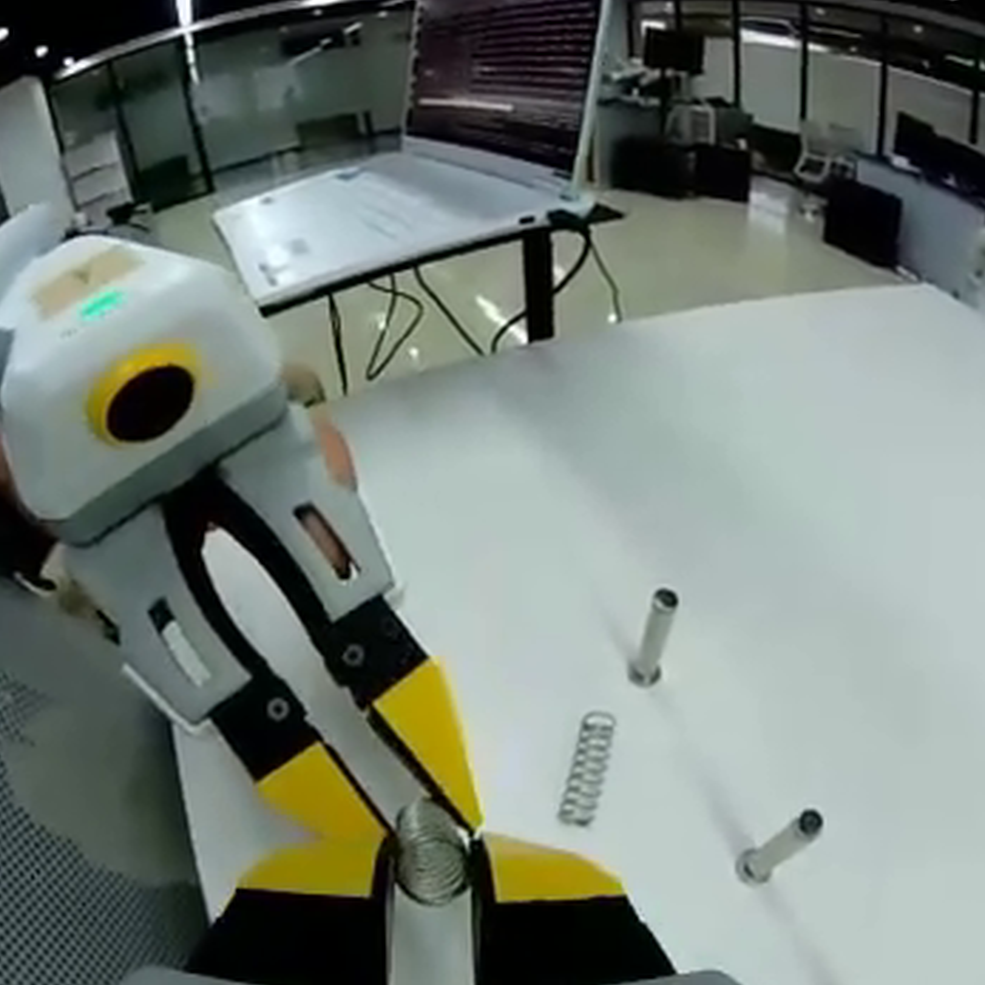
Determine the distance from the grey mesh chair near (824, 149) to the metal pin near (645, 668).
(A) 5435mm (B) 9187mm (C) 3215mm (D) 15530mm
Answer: (A) 5435mm
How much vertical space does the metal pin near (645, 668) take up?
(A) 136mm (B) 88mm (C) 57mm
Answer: (C) 57mm
